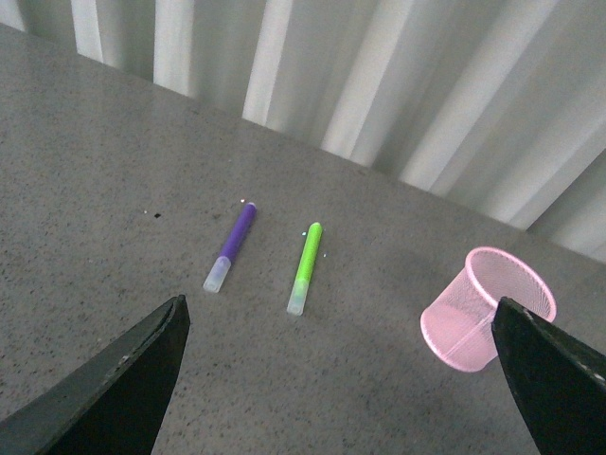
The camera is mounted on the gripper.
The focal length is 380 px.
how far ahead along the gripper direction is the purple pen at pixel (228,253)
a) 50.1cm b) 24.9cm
b

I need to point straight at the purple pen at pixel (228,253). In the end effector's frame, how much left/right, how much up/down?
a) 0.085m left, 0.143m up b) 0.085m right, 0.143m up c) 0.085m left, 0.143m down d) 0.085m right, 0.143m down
c

